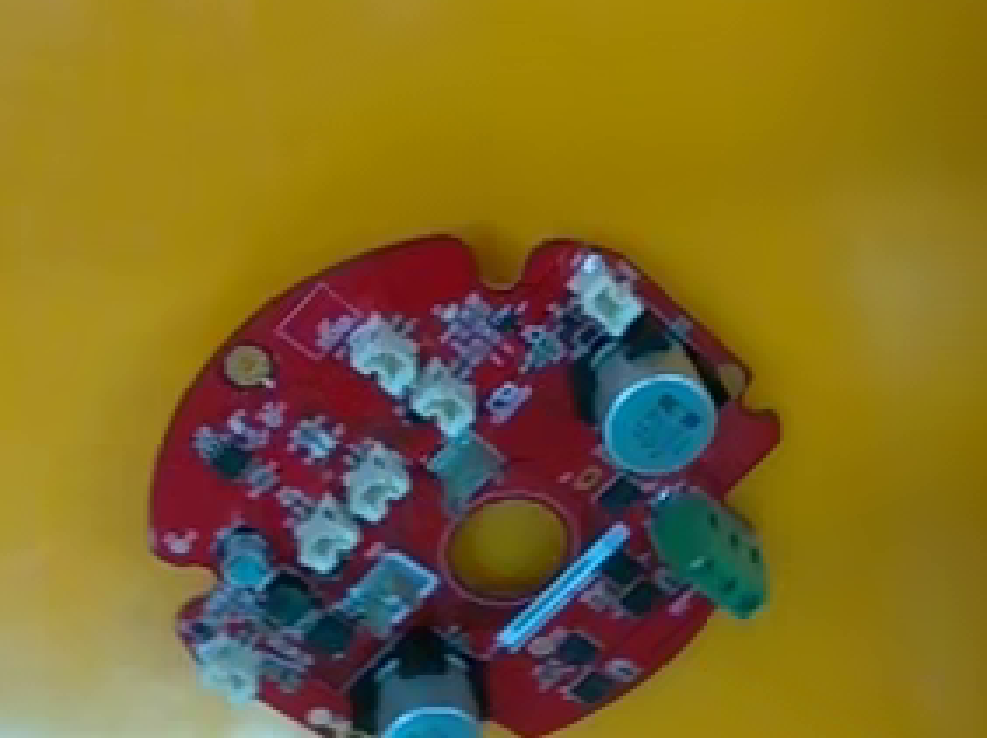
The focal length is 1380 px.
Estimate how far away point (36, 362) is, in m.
0.200
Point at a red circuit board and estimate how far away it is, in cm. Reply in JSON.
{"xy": [281, 417], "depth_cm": 19.7}
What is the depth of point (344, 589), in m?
0.210
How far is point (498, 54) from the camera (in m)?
0.190
